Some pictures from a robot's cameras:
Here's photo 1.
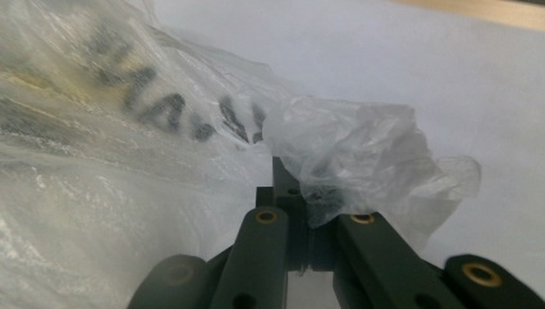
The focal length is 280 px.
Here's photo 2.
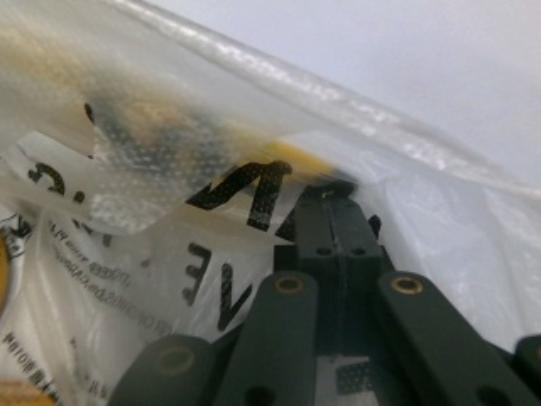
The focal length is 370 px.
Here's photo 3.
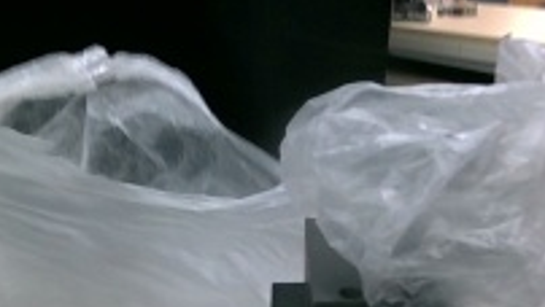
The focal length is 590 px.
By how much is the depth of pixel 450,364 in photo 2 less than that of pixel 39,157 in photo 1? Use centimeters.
13.8 cm
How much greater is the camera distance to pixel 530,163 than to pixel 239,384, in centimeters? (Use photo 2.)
7.1 cm
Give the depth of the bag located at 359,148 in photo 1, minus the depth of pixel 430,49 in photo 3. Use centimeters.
-146.1 cm
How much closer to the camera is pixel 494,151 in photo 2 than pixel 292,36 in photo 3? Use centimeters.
120.9 cm
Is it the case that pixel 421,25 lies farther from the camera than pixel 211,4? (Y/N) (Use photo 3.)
Y
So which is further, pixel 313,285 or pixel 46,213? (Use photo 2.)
pixel 46,213
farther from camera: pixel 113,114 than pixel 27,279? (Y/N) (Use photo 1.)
Y
